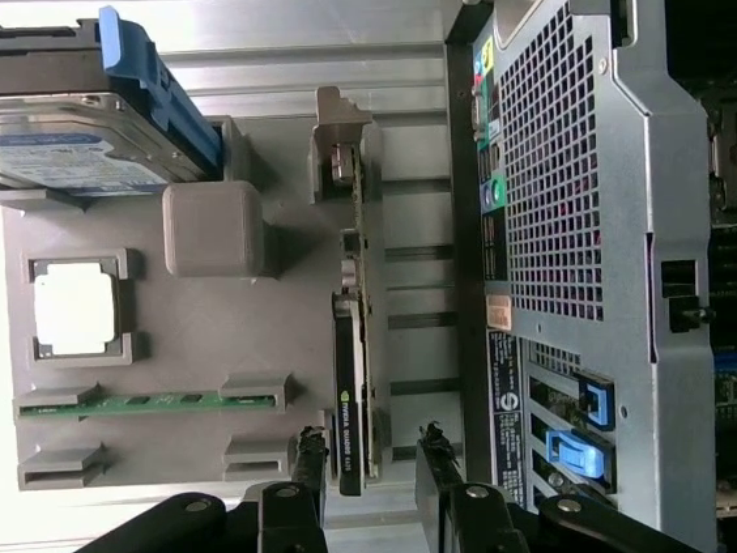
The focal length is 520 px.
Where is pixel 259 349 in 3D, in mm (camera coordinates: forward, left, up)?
(296, 64, -43)

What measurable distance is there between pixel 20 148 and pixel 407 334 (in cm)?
21.1

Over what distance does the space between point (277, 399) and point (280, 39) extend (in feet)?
0.678

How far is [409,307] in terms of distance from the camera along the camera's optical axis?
308 millimetres

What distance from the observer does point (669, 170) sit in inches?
5.57

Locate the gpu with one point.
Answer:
(353, 357)

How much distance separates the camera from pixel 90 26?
0.478 feet

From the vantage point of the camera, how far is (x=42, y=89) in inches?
5.66

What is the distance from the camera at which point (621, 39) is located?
6.24 inches

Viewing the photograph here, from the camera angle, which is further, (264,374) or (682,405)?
(264,374)

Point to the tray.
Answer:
(195, 357)

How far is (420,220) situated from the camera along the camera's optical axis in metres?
0.309

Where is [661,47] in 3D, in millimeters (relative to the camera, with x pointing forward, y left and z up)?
(157, -87, 68)

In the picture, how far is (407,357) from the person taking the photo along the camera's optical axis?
0.307 m

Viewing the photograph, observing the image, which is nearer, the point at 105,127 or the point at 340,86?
the point at 105,127

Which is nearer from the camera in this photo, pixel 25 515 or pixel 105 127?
pixel 105 127

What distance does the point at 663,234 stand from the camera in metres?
0.141

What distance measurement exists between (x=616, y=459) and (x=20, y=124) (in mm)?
218

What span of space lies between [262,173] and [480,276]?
0.138m
